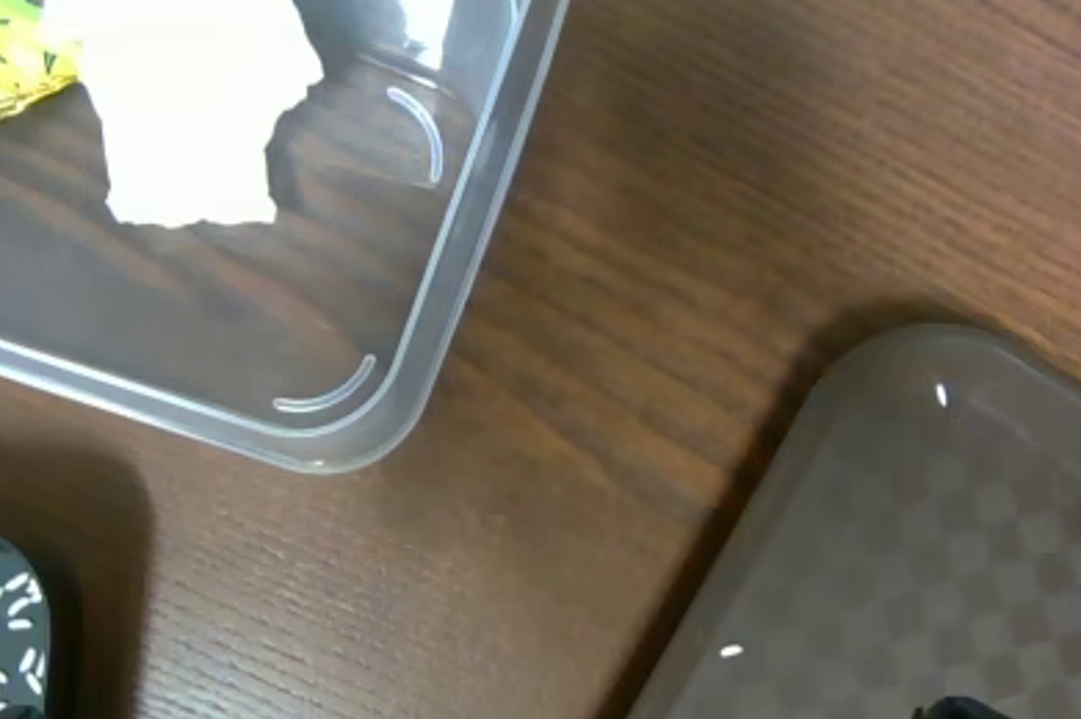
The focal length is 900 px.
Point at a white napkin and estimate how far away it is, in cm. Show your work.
Location: (170, 1)
Edges: (81, 80), (319, 80)
Apparent size = 319 − 81 = 238 px
Actual size ≈ 6.3 cm
Distance = focal length × actual size / apparent size = 900 × 6.3 / 238 = 23.8 cm
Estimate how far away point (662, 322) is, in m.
0.27
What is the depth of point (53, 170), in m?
0.25
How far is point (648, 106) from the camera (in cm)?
27.4
